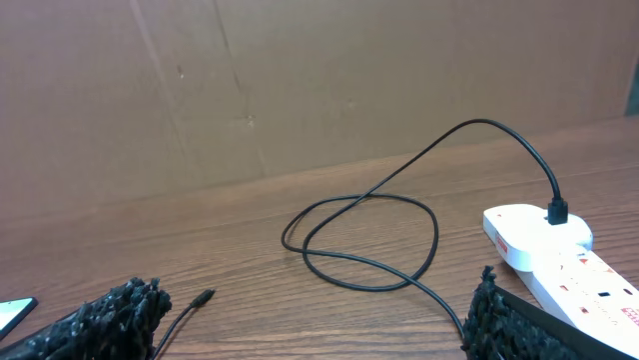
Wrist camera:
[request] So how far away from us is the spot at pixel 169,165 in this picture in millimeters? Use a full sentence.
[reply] The spot at pixel 169,165 has a depth from the camera of 663 mm.
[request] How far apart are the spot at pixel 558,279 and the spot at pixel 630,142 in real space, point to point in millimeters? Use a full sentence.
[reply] The direct distance between the spot at pixel 558,279 and the spot at pixel 630,142 works out to 376 mm.
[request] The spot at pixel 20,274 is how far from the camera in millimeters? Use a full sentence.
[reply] The spot at pixel 20,274 sits 515 mm from the camera.
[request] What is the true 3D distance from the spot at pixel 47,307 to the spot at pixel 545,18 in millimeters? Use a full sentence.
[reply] The spot at pixel 545,18 lies at a distance from the spot at pixel 47,307 of about 845 mm.
